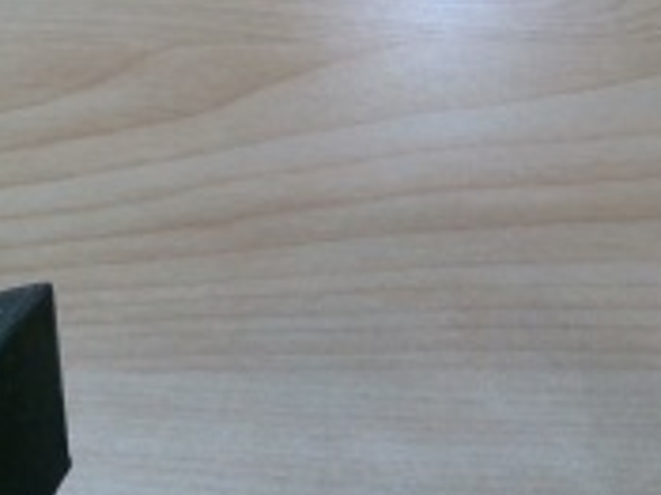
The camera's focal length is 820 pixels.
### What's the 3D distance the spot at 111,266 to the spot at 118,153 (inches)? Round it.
approximately 1 in

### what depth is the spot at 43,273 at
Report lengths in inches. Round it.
approximately 6 in

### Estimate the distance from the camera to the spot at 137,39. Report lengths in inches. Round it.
approximately 8 in

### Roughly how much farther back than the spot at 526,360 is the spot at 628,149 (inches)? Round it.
approximately 1 in

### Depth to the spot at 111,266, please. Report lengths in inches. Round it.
approximately 6 in

